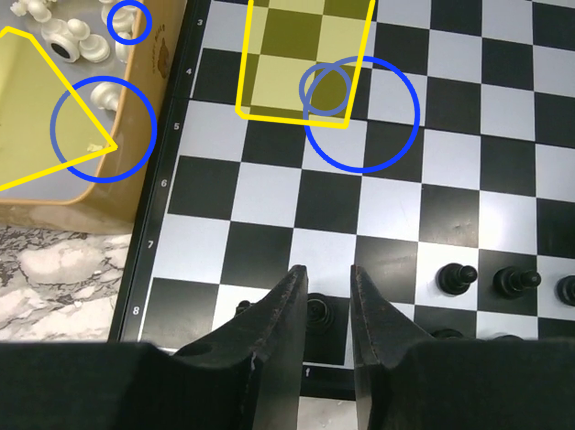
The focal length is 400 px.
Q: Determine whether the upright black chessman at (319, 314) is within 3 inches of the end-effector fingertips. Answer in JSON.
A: {"estimate": true}
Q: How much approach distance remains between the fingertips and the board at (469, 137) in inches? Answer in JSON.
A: {"estimate_in": 3.7}
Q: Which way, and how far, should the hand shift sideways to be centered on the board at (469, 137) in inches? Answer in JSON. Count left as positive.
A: {"left_in": -2.9}
